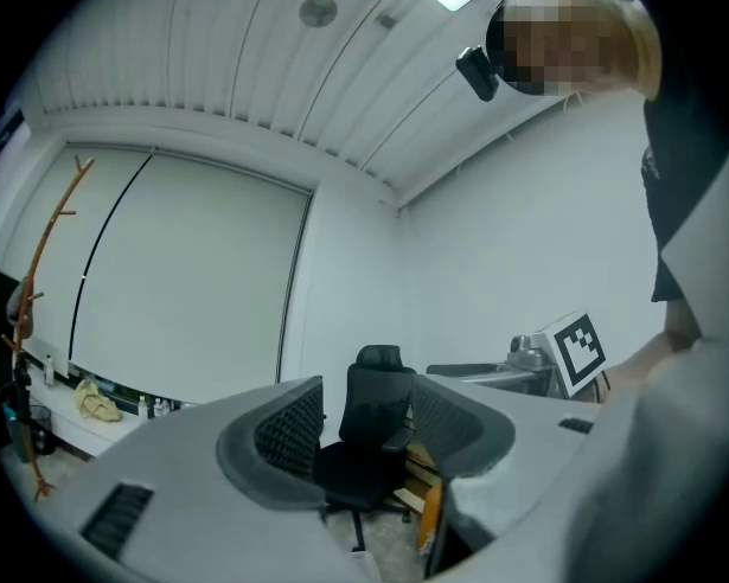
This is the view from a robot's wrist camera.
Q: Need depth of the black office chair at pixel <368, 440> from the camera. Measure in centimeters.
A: It's about 92.5cm away.
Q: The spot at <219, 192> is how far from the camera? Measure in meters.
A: Depth: 1.151m.
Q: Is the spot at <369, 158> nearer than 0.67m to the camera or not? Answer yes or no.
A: no
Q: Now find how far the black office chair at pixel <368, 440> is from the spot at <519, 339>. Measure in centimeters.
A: Approximately 115.6cm.
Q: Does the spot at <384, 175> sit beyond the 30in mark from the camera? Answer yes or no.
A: yes
